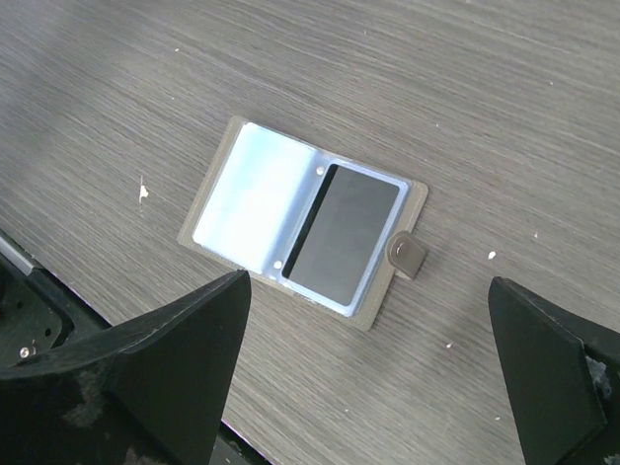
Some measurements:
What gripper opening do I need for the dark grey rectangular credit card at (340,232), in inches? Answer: Around 2.0 in across.
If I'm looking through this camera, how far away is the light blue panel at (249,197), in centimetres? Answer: It's roughly 29.8 cm from the lens.
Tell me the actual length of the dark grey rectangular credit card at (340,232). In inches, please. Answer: About 3.3 in.
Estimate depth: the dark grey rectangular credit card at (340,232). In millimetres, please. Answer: Depth: 287 mm.
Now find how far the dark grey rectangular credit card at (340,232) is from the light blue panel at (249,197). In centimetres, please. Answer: Approximately 7.0 cm.
